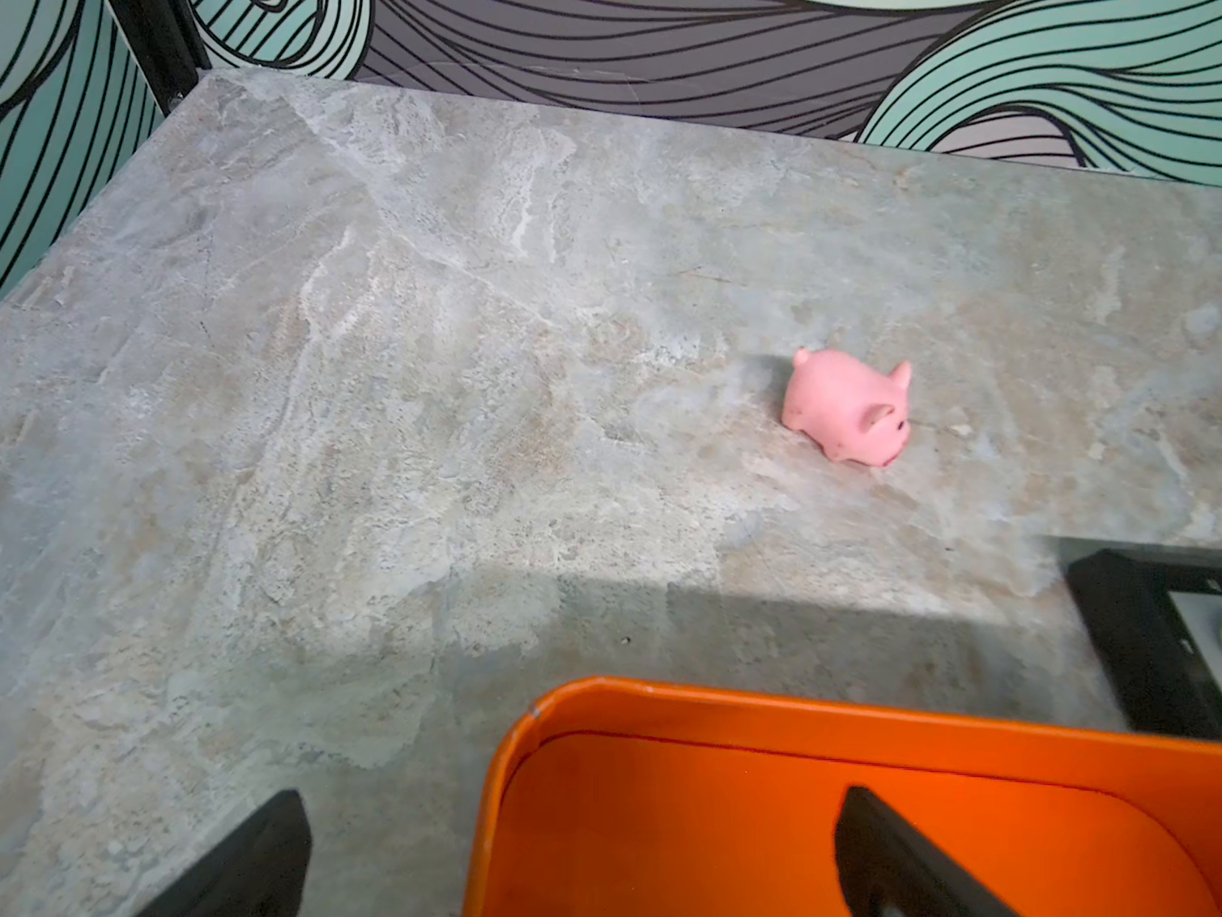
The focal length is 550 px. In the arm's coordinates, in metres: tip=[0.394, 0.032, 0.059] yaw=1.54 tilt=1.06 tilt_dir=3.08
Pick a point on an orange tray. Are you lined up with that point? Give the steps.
Orange tray: at (1174, 854)
Going straight down, the gripper lands at: (558, 840)
Gap right in the picture ≈ 0.161 m
Gap up in the picture ≈ -0.004 m
Picture right, in the arm's axes = (cos(yaw), sin(yaw)) = (cos(1.54), sin(1.54)) = (0.031, 1.000)
Picture up, in the arm's axes = (-sin(yaw), cos(yaw)) = (-1.000, 0.031)
Move = gap right × picture right + gap up × picture up = 0.161 × (0.031, 1.000) + (-0.004) × (-1.000, 0.031) = (0.009, 0.161) m
Goal = tip + move = (0.394, 0.032) + (0.009, 0.161) = (0.403, 0.193) m
Distance to move = √(0.009² + 0.161²) = 0.161 m
Lined up (within 0.02 m)? 0.161 ≥ 0.02, so no
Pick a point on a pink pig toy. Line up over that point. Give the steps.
Pink pig toy: at (845, 405)
Going straight down, the gripper lands at: (558, 840)
Gap right in the picture ≈ 0.098 m
Gap up in the picture ≈ 0.120 m
Picture right, in the arm's axes = (cos(yaw), sin(yaw)) = (cos(1.54), sin(1.54)) = (0.031, 1.000)
Picture up, in the arm's axes = (-sin(yaw), cos(yaw)) = (-1.000, 0.031)
Move = gap right × picture right + gap up × picture up = 0.098 × (0.031, 1.000) + 0.120 × (-1.000, 0.031) = (-0.117, 0.102) m
Goal = tip + move = (0.394, 0.032) + (-0.117, 0.102) = (0.277, 0.134) m
Distance to move = √((-0.117)² + 0.102²) = 0.155 m
Lined up before the move (within 0.02 m)? 0.155 ≥ 0.02, so no
